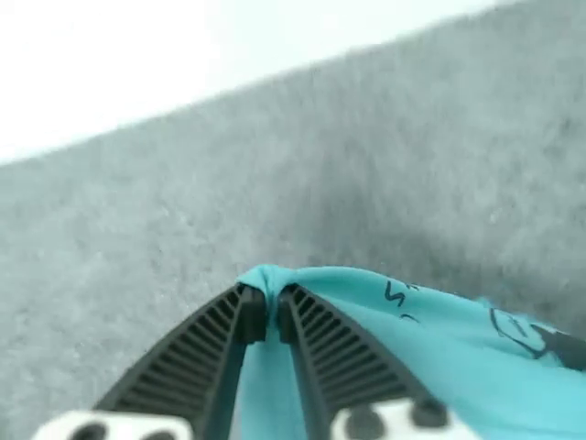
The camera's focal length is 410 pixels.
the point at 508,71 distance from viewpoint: 358 mm.
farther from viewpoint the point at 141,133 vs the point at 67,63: The point at 141,133.
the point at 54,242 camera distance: 318 mm.
